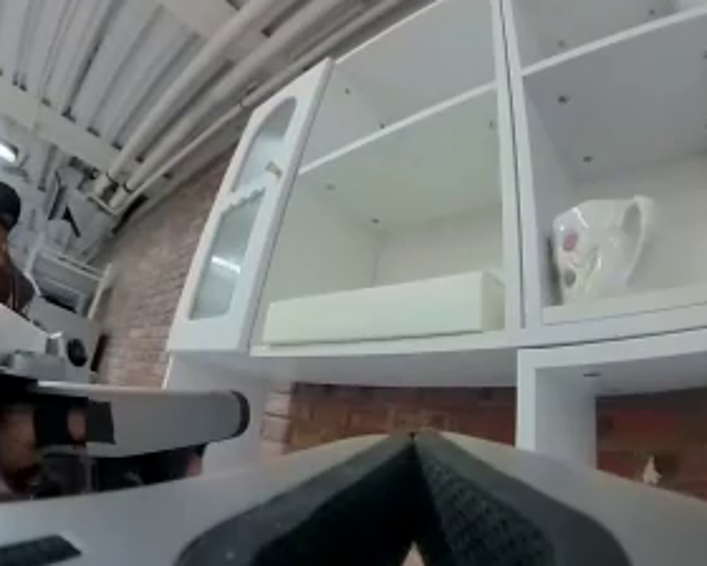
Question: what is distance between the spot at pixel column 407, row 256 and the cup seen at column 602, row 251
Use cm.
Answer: roughly 49.7 centimetres

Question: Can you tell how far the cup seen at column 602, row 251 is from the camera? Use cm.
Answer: roughly 26.3 centimetres

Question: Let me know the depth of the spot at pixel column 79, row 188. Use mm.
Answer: roughly 3436 millimetres

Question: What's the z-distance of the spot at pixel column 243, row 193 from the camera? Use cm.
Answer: roughly 77.4 centimetres

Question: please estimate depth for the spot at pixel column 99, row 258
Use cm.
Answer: roughly 382.6 centimetres

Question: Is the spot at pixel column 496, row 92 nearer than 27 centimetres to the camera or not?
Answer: no

